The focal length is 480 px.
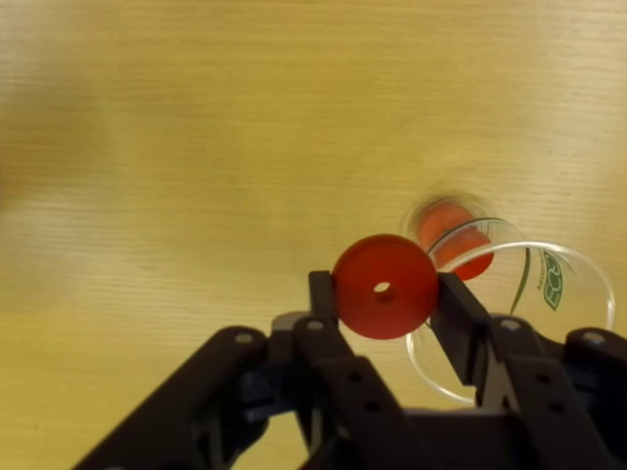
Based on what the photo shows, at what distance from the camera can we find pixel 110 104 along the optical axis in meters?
0.29

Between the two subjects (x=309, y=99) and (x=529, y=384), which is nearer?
(x=529, y=384)

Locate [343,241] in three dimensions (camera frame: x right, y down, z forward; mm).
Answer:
(20, 5, 330)

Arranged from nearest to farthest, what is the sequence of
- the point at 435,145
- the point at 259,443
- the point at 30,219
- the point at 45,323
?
the point at 435,145, the point at 30,219, the point at 45,323, the point at 259,443

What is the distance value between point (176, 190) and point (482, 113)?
0.20 metres

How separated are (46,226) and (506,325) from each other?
1.012ft

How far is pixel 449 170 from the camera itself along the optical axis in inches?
12.11

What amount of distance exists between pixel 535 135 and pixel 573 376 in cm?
21.6

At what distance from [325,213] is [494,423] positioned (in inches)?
9.19

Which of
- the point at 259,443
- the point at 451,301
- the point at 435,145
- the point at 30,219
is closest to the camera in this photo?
the point at 451,301

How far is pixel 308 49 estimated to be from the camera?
0.904ft

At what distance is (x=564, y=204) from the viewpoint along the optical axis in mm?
318

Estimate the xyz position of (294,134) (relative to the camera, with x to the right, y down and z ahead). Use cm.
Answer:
(-1.2, -6.2, 29.7)

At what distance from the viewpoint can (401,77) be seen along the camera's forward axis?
282 millimetres

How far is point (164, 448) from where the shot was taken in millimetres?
83

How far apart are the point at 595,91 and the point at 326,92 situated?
0.516 ft

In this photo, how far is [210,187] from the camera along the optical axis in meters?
0.31

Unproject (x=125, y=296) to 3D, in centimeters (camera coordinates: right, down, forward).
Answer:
(-13.9, 4.5, 35.0)

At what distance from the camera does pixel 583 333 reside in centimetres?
12.4

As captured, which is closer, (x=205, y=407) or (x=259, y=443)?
(x=205, y=407)

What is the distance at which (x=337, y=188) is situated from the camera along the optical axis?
1.027 ft

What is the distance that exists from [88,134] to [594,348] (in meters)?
0.29
